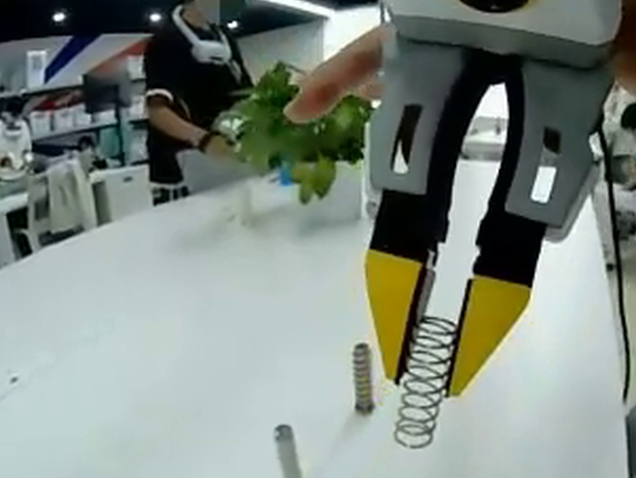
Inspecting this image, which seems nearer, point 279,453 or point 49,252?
point 279,453

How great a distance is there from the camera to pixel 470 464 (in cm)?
25.7

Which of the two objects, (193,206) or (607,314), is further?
(193,206)

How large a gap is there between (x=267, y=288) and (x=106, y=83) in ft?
12.29

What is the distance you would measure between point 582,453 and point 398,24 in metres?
0.29

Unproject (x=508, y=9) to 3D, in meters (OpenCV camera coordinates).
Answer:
(0.050, -0.069, 0.109)

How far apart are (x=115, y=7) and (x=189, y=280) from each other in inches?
198.01

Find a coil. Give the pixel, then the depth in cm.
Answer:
(427,385), 14.9 cm

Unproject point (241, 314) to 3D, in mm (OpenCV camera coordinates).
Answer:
(-93, 87, 528)

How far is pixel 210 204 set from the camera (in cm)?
122.1

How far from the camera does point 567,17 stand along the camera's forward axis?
0.10m

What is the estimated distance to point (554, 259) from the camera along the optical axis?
0.63 metres

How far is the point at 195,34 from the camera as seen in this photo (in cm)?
128.0

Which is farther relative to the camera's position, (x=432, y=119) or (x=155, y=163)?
(x=155, y=163)

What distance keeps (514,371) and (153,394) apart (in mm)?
331

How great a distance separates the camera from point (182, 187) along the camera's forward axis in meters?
1.52

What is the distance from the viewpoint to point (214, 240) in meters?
0.87

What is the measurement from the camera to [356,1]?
5245 millimetres
